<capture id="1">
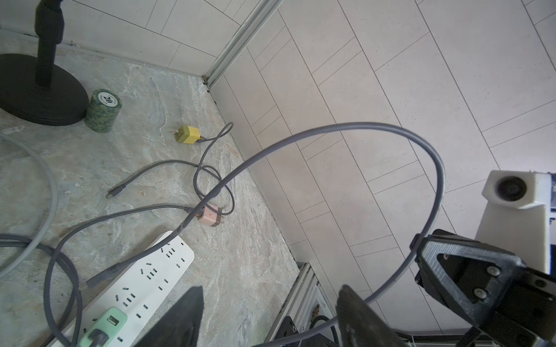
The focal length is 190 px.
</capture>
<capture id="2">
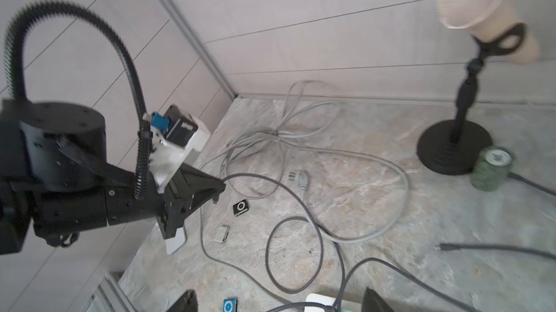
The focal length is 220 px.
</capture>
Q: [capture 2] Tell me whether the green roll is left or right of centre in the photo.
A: right
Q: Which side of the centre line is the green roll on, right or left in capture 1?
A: left
